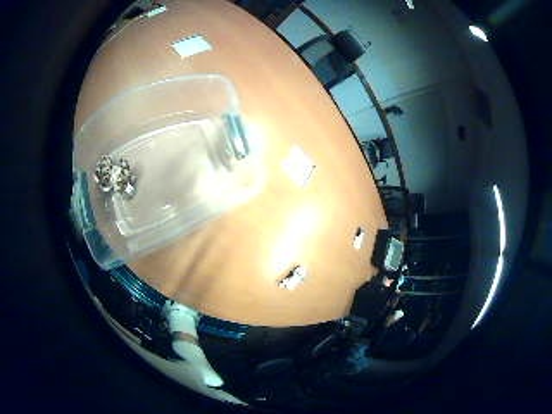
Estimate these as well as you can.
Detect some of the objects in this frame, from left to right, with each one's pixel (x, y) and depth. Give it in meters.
white paper card: [295, 278], 0.432 m
white paper card: [297, 164], 0.590 m
white paper card: [359, 238], 0.866 m

